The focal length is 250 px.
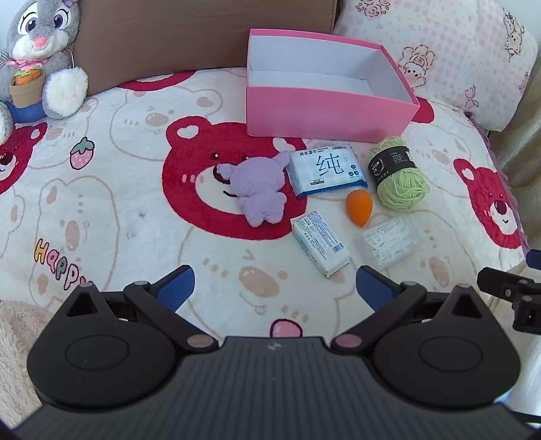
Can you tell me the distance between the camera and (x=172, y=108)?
1.439ft

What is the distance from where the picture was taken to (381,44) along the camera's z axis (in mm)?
434

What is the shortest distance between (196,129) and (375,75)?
0.402m

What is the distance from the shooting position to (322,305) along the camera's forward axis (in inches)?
11.73

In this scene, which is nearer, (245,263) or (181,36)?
(245,263)

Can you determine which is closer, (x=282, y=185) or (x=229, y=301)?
(x=229, y=301)

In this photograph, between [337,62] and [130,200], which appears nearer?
[130,200]

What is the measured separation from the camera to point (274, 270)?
0.316 m

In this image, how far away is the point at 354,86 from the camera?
506 mm

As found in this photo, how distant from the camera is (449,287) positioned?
0.314m

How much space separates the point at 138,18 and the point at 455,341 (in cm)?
63.1

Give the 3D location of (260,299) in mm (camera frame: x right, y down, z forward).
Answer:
(-15, 111, 294)

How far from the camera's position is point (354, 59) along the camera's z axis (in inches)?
18.39

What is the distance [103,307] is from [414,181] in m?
0.377

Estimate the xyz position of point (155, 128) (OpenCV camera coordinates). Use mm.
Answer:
(-217, -148, 416)

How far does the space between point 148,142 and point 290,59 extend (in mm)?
338

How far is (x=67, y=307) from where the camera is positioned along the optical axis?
0.063 meters

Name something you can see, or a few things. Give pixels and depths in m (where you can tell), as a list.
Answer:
- grey rabbit plush [37, 58]
- empty pink box [325, 112]: 0.367 m
- white packet [320, 247]: 0.320 m
- blue wet-wipe pack [326, 169]: 0.385 m
- green yarn ball [399, 176]: 0.333 m
- purple plush [257, 190]: 0.340 m
